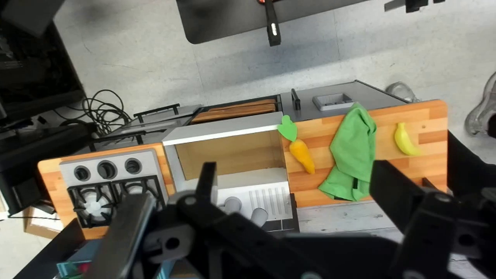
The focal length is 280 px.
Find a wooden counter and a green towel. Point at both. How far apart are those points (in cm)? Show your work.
Wooden counter: pixel (430, 120), depth ~ 69.1 cm
Green towel: pixel (353, 151), depth ~ 72.8 cm
Gap across the image ~ 18.8 cm
Depth gap = 72.8 - 69.1 = 3.7 cm
Distance = sqrt(gap across the image**2 + depth gap**2) = sqrt(18.8**2 + 3.7**2) = 19.2 cm
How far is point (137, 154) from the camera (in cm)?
81.2
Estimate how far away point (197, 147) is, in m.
0.902
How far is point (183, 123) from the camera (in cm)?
103.1
